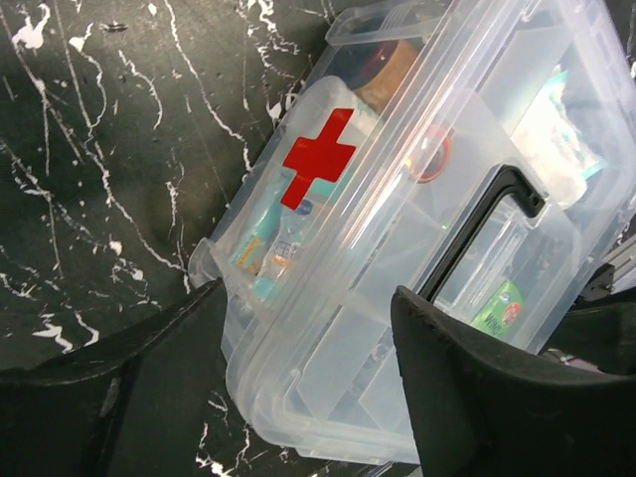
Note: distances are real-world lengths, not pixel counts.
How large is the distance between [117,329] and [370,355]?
167 millimetres

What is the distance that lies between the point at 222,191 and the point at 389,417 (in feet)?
0.52

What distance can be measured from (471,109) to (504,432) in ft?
0.40

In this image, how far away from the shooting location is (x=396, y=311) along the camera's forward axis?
5.28 inches

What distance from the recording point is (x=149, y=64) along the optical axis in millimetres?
200

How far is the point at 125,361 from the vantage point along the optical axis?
0.07 metres

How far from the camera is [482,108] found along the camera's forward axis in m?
0.15

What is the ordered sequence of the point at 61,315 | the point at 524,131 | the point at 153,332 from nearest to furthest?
the point at 153,332 < the point at 524,131 < the point at 61,315

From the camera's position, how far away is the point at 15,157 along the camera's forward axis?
7.36 inches

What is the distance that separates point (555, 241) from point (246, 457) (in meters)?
0.30

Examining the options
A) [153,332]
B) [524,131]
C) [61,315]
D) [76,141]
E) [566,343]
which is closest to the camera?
[153,332]

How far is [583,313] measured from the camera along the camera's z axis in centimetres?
23.8

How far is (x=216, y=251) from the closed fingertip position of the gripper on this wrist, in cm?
9.4

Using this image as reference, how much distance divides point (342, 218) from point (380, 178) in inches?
0.77

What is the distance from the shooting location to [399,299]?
0.425 ft

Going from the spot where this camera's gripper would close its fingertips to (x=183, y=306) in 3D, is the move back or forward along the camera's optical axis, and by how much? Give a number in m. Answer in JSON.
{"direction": "back", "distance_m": 0.035}

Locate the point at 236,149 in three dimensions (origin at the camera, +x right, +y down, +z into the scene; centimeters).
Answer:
(-4.6, -5.6, 23.7)

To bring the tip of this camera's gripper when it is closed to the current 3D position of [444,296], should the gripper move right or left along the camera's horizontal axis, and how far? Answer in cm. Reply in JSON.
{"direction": "right", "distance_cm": 6.0}

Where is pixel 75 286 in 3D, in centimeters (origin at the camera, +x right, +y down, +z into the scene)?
(-13.5, 2.6, 22.1)

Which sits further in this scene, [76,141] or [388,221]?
[76,141]

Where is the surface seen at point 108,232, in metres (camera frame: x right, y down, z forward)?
(-0.115, -0.005, 0.219)

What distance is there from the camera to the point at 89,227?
0.21 metres

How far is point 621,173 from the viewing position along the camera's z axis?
8.52 inches

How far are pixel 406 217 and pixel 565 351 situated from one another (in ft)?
0.61

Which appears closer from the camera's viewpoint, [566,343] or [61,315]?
[61,315]

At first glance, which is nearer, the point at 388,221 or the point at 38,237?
the point at 388,221

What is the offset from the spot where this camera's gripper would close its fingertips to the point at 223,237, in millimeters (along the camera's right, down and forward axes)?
(-50, -21, 81)
